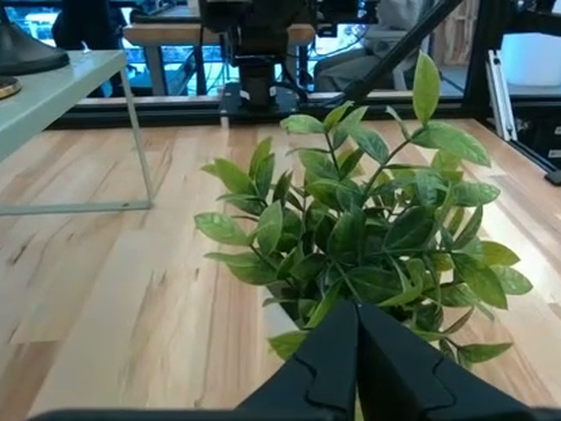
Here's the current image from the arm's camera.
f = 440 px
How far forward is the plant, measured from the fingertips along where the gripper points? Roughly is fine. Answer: 0.07 metres
